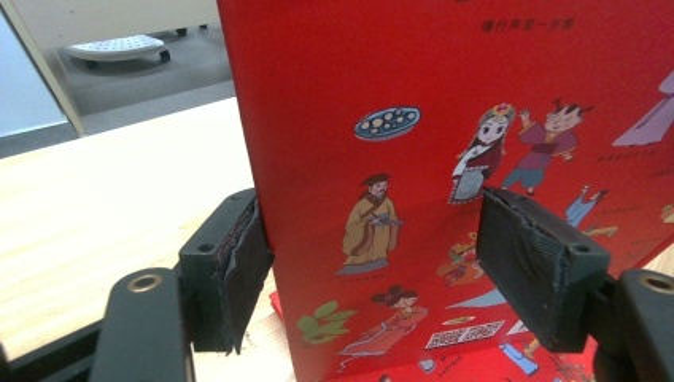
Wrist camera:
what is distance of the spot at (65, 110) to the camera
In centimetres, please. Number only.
123.4
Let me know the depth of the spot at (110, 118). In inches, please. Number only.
54.9
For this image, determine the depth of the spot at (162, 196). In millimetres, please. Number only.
323
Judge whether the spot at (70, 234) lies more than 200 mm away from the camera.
Yes.
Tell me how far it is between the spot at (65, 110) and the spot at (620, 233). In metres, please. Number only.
1.577
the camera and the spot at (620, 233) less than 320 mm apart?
Yes.
